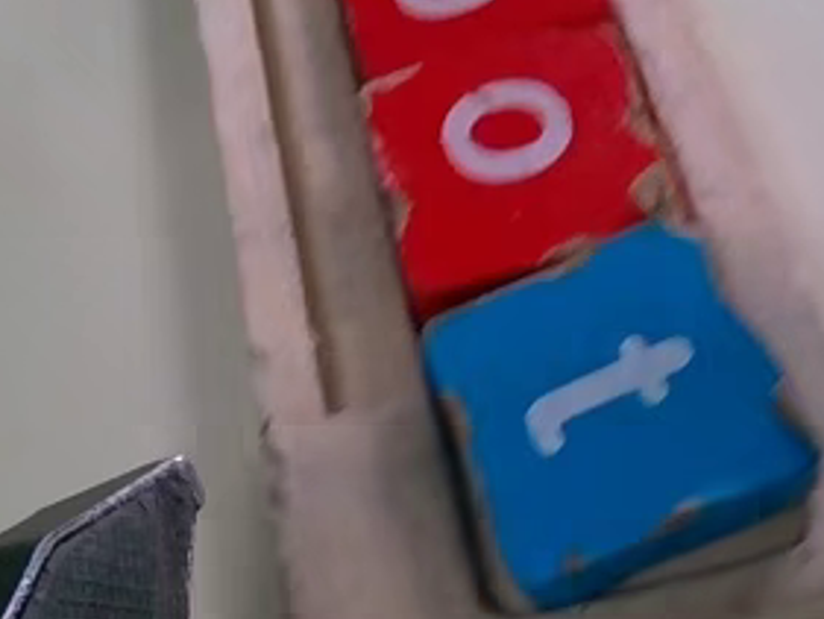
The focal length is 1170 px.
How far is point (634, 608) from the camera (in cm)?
10.9
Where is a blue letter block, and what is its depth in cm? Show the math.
Location: (626, 435)
Endpoints: (467, 480), (761, 346)
Span in the image = √((761 − 467)² + (480 − 346)²) = 323 px
Real span ≈ 3.2 cm
Distance = focal length × real span ÷ span in the image = 1170 × 3.2 ÷ 323 = 11.6 cm
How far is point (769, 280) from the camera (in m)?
0.122
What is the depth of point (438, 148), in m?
0.130
